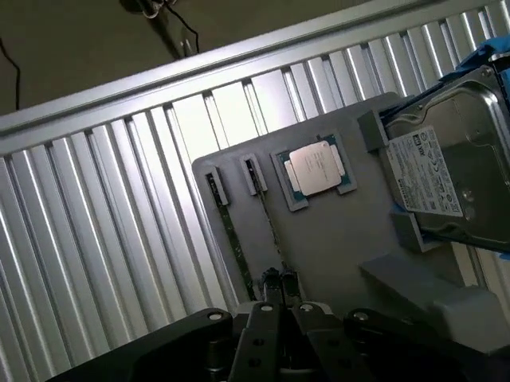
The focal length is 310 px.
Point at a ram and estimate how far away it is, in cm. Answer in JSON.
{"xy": [266, 212], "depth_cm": 28.8}
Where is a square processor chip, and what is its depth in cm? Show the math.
Location: (315, 167)
Endpoints: (289, 177), (336, 161)
Apparent size = sqrt((336 - 289)^2 + (177 - 161)^2) = 50 px
Real size ≈ 4.4 cm
Depth = focal length * real size / apparent size = 310 * 4.4 / 50 = 27.3 cm
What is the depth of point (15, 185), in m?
0.297
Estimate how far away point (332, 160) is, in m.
0.280
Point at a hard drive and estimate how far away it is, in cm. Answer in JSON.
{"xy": [446, 167], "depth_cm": 19.5}
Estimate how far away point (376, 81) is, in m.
0.305
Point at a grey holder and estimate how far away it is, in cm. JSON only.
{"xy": [335, 239], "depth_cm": 29.2}
